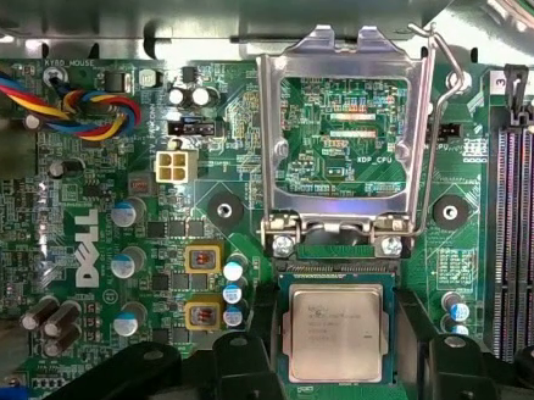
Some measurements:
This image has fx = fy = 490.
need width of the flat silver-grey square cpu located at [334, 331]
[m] About 0.029 m across.
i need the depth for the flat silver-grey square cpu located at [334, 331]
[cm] The depth is 15.6 cm.
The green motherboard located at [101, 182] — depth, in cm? That's 16.0 cm.
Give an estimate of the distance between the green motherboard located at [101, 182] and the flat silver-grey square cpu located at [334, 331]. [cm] Looks like 9.1 cm.
